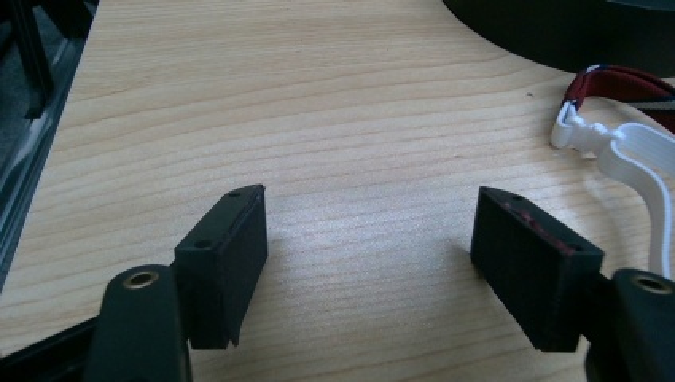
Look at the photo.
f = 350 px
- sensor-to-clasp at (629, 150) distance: 12 cm
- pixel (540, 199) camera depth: 12 cm
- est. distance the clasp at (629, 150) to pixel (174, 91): 17 cm
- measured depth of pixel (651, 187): 10 cm
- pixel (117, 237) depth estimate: 11 cm
